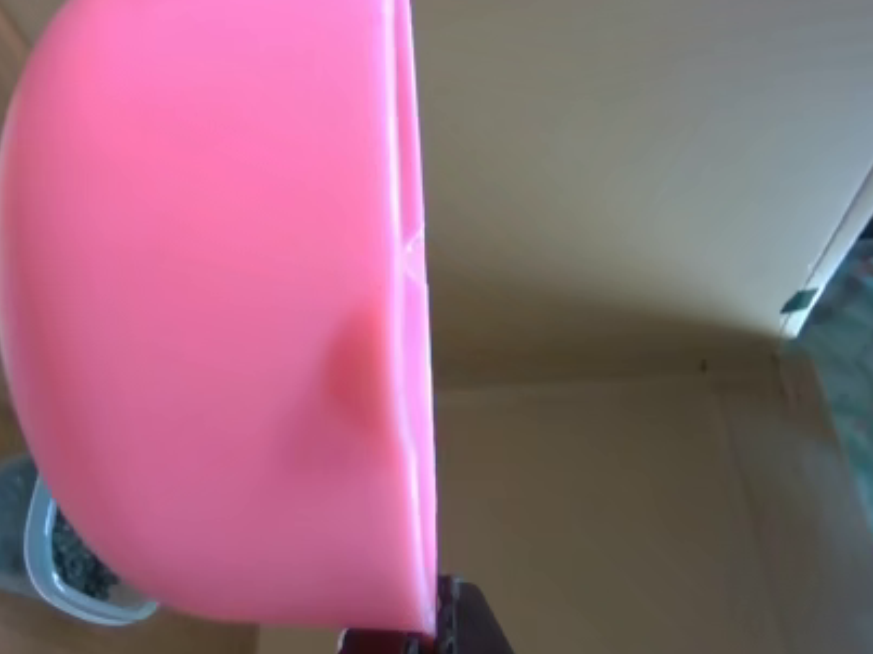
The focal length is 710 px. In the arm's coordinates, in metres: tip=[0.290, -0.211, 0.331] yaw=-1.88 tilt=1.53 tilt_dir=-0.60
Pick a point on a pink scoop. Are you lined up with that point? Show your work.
Pink scoop: at (209, 237)
Spot straight below the gripper: left of the image
Error right in the image ≈ -0.057 m, after correcting for the viewing angle (in raw pixels, the point is right of the landing spot)
Error up in the image ≈ 0.008 m
Image right, in the arm's axes = (cos(yaw), sin(yaw)) = (cos(-1.88), sin(-1.88)) = (-0.304, -0.953)
Image up, in the arm's axes = (-sin(yaw), cos(yaw)) = (0.953, -0.304)
Move = error right × image right + error up × image up = -0.057 × (-0.304, -0.953) + 0.008 × (0.953, -0.304) = (0.025, 0.052) m
Target = tip + move = (0.290, -0.211) + (0.025, 0.052) = (0.315, -0.159) m
Distance to move = √(0.025² + 0.052²) = 0.058 m
Lined up (within 0.02 m)? 0.058 ≥ 0.02, so no
